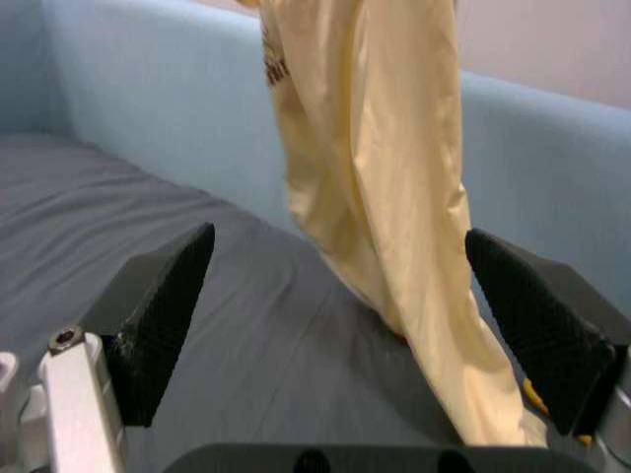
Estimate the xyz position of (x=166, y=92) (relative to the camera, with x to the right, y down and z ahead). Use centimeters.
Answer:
(-40.4, -30.3, 88.6)

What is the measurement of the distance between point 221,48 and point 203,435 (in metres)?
0.700

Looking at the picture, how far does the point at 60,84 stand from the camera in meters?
1.010

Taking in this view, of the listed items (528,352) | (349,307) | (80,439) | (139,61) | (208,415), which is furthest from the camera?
(139,61)

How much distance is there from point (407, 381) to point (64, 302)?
49.4cm

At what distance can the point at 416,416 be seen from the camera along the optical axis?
41.8 centimetres

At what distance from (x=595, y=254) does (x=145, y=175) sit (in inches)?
41.20

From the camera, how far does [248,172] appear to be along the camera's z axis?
85.4 cm

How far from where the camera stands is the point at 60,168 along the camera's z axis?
2.476 feet

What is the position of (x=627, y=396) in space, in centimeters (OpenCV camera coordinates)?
(7.0, 2.7, 7.1)

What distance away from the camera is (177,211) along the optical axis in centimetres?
71.1

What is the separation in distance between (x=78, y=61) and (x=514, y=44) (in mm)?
1197

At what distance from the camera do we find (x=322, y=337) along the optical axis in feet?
1.627

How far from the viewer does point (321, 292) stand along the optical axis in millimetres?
594

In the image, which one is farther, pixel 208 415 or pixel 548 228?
pixel 548 228

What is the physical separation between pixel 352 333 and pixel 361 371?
6.5 cm

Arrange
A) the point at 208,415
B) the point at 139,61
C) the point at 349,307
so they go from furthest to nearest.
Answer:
the point at 139,61
the point at 349,307
the point at 208,415

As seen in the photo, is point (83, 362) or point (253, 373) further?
point (253, 373)

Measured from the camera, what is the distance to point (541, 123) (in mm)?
629

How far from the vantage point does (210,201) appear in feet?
2.638

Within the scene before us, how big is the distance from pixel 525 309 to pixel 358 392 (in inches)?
14.17

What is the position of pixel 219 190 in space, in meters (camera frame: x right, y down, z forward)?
(-0.259, -0.098, 0.898)

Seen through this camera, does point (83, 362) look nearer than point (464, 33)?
Yes
